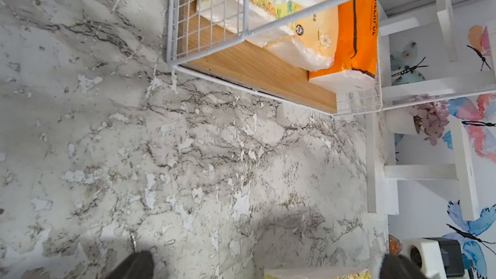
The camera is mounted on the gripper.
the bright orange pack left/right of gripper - Right
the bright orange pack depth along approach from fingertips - 28 centimetres
